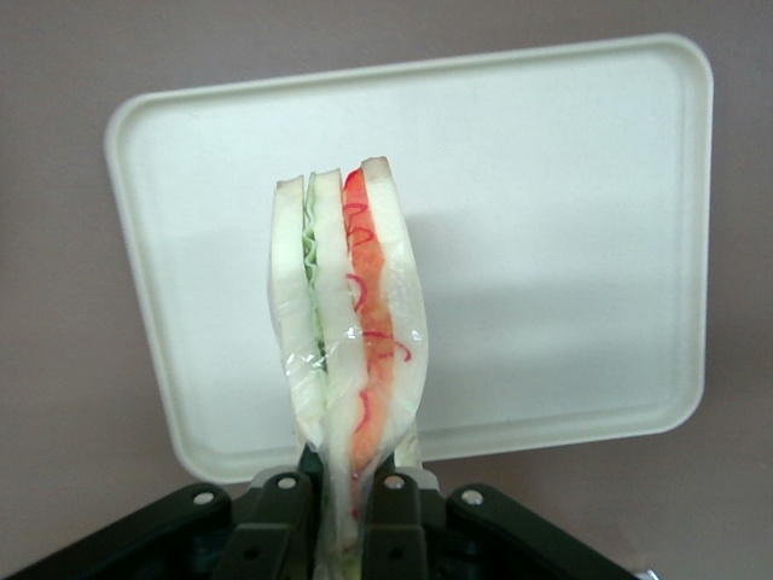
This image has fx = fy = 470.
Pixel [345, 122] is 0.0 inches above the table.
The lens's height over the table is 12.4 inches.
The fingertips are 6.6 inches off the table.
